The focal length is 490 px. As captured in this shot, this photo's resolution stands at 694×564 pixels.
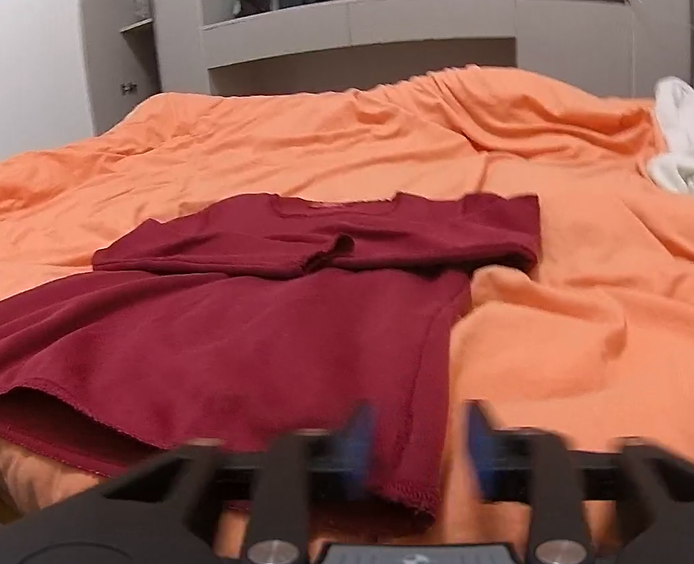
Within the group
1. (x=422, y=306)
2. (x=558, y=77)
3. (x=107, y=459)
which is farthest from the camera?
(x=558, y=77)

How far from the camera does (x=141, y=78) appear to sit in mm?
2362

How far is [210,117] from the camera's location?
1470 mm

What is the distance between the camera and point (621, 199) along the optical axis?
48.7 centimetres

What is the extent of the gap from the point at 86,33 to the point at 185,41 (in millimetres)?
534

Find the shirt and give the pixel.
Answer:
(255, 324)

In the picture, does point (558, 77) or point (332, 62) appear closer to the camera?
point (558, 77)

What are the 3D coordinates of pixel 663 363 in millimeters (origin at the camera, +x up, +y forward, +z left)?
(-53, 269, -205)

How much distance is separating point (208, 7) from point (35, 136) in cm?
99.3

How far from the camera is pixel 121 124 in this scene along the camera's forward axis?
1.407m

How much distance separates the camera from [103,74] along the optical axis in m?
2.104

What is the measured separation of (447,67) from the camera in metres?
1.948

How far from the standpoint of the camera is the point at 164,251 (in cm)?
57.0

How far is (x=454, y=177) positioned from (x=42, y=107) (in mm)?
2002

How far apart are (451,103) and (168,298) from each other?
0.829 m

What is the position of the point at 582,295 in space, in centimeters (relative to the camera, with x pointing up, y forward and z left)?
(-1.0, 34.4, -17.8)

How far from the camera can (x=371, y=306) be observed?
354 mm

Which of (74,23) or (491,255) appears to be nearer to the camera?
(491,255)
